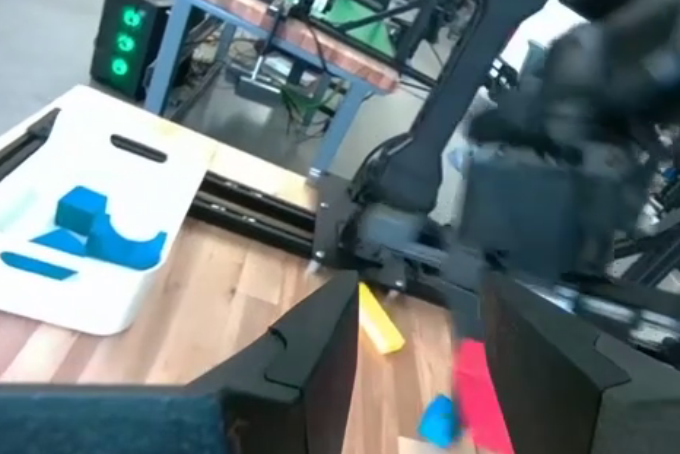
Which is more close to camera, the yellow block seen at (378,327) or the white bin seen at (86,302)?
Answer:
Between the yellow block seen at (378,327) and the white bin seen at (86,302), the lens is nearest to the white bin.
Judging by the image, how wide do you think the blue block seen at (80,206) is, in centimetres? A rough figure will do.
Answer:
The blue block seen at (80,206) is approximately 3 cm in width.
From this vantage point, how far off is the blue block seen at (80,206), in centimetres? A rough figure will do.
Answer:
The distance between the lens and the blue block seen at (80,206) is 42 cm.
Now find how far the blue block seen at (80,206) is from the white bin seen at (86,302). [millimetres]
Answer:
Taking depth into account, the white bin seen at (86,302) and the blue block seen at (80,206) are 111 mm apart.
